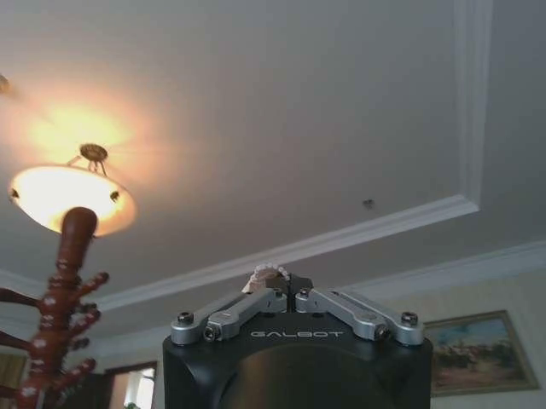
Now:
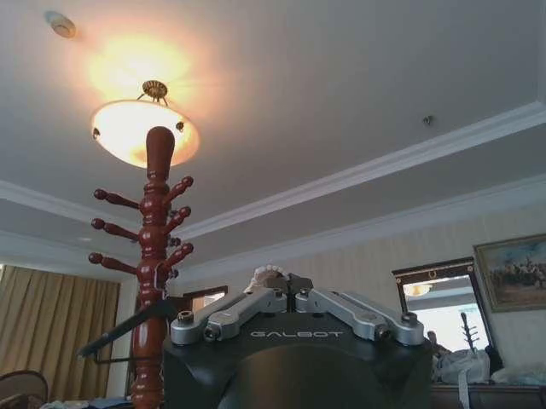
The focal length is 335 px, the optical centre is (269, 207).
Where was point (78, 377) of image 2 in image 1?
out of view
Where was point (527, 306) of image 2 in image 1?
[462, 390]
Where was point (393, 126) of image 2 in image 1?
[335, 206]
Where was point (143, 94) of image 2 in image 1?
[79, 156]
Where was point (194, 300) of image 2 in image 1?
[117, 376]
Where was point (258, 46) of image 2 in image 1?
[206, 123]
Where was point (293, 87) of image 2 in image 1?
[240, 163]
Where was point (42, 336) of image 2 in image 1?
out of view
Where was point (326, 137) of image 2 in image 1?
[270, 212]
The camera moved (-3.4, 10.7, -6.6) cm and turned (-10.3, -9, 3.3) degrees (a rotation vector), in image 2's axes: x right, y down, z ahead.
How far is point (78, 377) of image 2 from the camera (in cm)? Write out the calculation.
Match in image 1: out of view, so can't triangulate
Depth: about 441.8 cm
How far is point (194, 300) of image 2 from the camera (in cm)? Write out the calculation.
Match in image 1: (117, 376)
Lens distortion: small
Corrected for the turn = (117, 376) rotated by (10.3, 9, -3.3) degrees = (192, 305)
Shift in y = 305 - 300 = 5 px, too small to triangulate
Depth: about 518.5 cm
